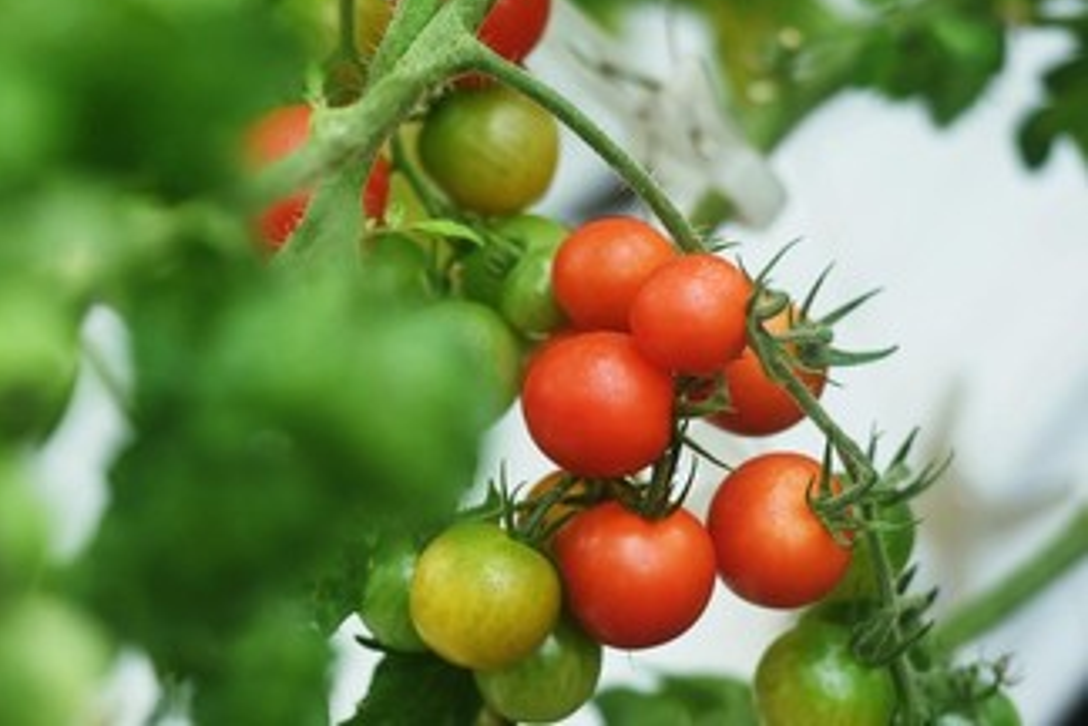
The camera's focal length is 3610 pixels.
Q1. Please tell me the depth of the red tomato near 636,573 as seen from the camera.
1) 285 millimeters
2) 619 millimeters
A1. 2) 619 millimeters

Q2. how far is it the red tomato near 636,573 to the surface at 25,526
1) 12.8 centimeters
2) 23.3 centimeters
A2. 2) 23.3 centimeters

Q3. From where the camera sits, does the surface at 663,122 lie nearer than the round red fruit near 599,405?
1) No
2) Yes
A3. 1) No

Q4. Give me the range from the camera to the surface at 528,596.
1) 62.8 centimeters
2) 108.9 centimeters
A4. 1) 62.8 centimeters

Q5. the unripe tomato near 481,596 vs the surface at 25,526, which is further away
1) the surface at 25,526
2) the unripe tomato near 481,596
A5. 2) the unripe tomato near 481,596

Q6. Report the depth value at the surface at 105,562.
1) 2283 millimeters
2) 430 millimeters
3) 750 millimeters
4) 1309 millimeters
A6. 2) 430 millimeters

